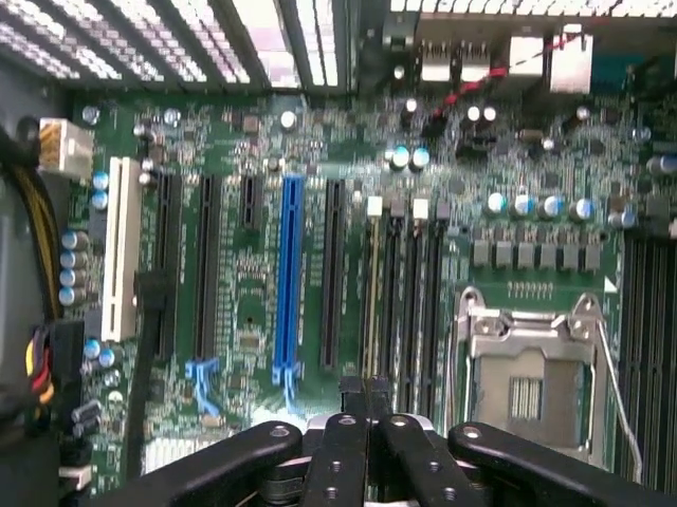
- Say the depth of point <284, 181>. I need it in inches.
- The camera is 8 inches from point <284, 181>.
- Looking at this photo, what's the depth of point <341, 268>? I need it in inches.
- The camera is 8 inches from point <341, 268>.
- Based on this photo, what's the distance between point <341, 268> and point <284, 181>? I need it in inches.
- About 2 inches, straight-line.
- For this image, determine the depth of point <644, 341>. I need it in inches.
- 8 inches from the camera.
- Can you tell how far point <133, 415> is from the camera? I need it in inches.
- 8 inches from the camera.
